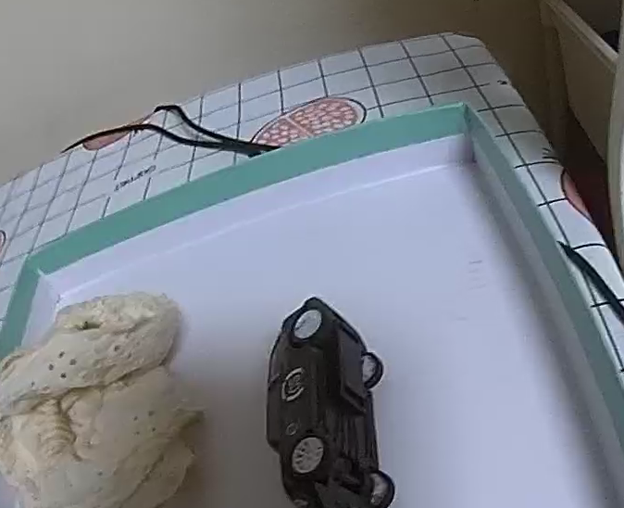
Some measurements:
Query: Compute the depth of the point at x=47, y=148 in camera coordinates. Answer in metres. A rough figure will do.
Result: The point at x=47, y=148 has a depth from the camera of 0.52 m.
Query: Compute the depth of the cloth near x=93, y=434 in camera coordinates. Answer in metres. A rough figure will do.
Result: The cloth near x=93, y=434 has a depth from the camera of 0.17 m.
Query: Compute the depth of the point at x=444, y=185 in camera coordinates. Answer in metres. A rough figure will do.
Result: The point at x=444, y=185 has a depth from the camera of 0.25 m.
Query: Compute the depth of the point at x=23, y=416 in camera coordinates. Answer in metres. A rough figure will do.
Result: The point at x=23, y=416 has a depth from the camera of 0.19 m.
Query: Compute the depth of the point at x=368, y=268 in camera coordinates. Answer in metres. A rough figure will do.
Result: The point at x=368, y=268 has a depth from the camera of 0.23 m.
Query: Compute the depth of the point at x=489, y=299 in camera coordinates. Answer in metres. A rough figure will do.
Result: The point at x=489, y=299 has a depth from the camera of 0.20 m.
